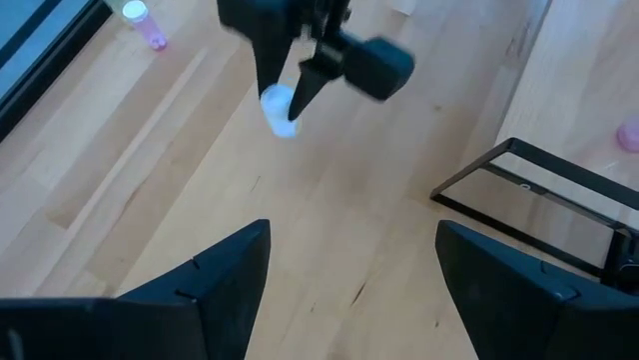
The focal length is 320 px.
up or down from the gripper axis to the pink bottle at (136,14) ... Up.
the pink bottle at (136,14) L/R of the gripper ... Left.
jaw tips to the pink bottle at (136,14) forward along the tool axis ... 33.6 centimetres.
